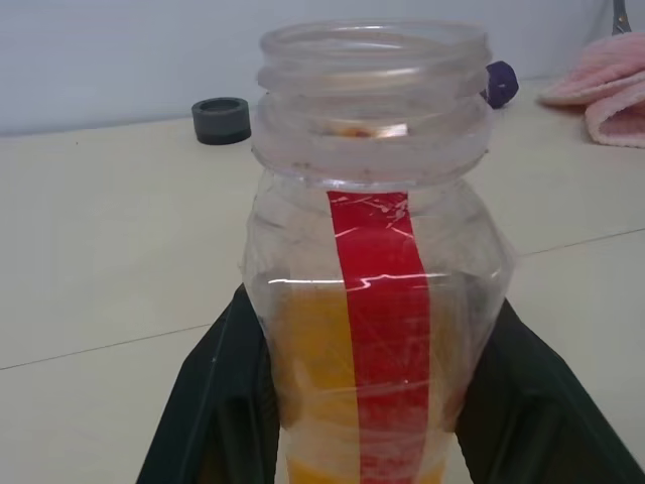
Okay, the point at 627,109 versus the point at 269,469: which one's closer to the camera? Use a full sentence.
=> Between the point at 627,109 and the point at 269,469, the one closer to the camera is the point at 269,469.
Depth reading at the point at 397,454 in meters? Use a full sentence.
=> The distance from the camera to the point at 397,454 is 0.069 m.
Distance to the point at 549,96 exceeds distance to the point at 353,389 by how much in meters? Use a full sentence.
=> The camera's distance to the point at 549,96 is greater than its distance to the point at 353,389 by 0.455 m.
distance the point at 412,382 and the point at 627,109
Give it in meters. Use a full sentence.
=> The point at 412,382 and the point at 627,109 sit about 0.564 m from each other.
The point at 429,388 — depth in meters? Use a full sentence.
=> Seen from the camera, the point at 429,388 lies at a depth of 0.064 m.
